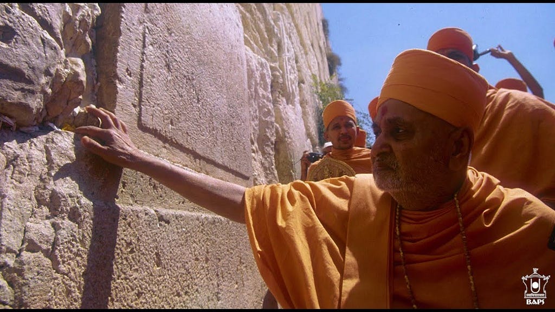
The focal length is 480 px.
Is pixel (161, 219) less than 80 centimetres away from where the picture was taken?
no
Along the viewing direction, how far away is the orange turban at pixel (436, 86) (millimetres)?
Measured from the camera, the orange turban at pixel (436, 86) is 1162 millimetres away.
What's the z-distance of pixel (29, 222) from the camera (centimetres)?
The camera is separated from pixel (29, 222) by 97.9 centimetres.
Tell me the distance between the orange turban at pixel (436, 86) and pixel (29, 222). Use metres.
The real-world distance between the orange turban at pixel (436, 86) and pixel (29, 222) is approximately 0.962 metres.
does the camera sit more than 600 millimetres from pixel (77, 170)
yes
